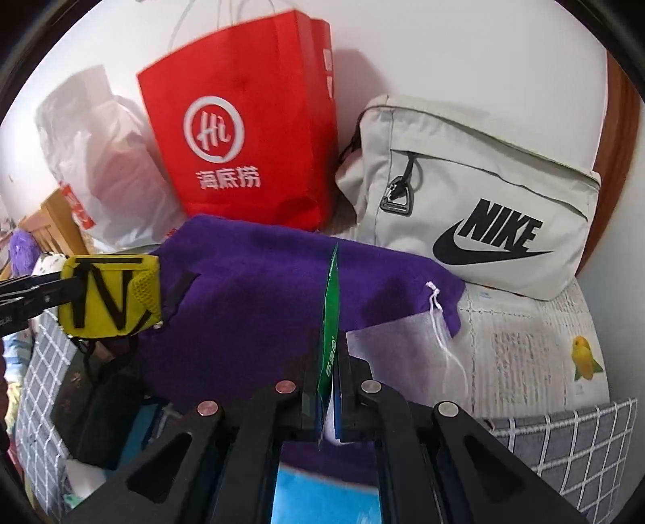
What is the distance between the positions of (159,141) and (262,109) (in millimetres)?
169

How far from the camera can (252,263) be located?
0.286 m

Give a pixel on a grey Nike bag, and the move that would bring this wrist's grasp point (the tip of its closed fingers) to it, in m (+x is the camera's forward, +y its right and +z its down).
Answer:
(476,202), offset (0.068, 0.139, -0.105)

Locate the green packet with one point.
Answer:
(331, 306)

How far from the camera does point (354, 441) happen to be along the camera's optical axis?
65 mm

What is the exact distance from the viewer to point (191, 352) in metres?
0.209

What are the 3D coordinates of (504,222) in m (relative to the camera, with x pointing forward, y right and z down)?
(0.194, 0.172, -0.051)

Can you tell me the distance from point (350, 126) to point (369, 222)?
167 millimetres

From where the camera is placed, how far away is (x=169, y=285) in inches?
10.55

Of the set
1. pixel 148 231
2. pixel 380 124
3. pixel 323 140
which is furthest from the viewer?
pixel 148 231

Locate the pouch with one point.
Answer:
(111,298)

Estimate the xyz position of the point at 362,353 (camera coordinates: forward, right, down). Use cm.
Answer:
(18.5, 2.7, 6.2)

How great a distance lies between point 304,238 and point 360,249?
0.063 meters

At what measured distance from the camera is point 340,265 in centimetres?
26.5

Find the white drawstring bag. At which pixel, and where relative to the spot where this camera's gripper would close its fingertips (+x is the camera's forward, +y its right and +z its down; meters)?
[399, 343], offset (0.051, 0.054, 0.016)

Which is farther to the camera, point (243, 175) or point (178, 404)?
point (243, 175)

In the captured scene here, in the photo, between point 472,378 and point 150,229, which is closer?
point 472,378

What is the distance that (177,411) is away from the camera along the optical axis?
0.556 feet

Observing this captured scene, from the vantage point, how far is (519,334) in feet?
0.664

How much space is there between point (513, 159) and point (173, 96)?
379 mm

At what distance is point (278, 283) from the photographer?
0.264 metres
